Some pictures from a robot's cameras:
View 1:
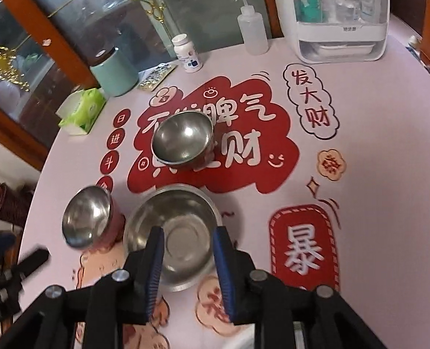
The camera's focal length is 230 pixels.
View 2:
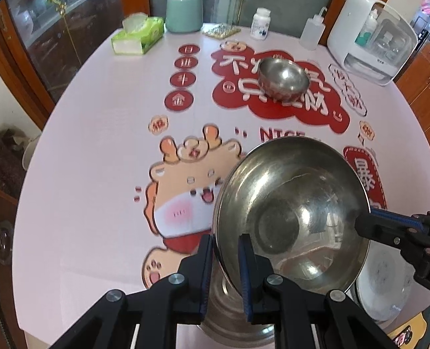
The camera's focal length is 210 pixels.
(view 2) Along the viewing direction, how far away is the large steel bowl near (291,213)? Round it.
Roughly 16 centimeters from the viewpoint.
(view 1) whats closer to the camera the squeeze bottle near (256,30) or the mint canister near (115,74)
The squeeze bottle is in front.
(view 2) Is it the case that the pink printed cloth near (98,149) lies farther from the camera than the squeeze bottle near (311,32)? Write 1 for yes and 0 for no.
0
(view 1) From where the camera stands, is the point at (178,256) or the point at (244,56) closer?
It's the point at (178,256).
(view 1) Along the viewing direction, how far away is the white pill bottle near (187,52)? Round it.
Close to 48 centimeters.
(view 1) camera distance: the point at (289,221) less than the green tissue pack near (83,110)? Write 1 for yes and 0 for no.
1
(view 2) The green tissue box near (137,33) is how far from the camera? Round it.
It's roughly 40 centimeters from the lens.
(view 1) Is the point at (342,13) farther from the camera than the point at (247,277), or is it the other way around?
The more distant is the point at (342,13).
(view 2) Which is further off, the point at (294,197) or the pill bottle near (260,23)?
The farther one is the pill bottle near (260,23).
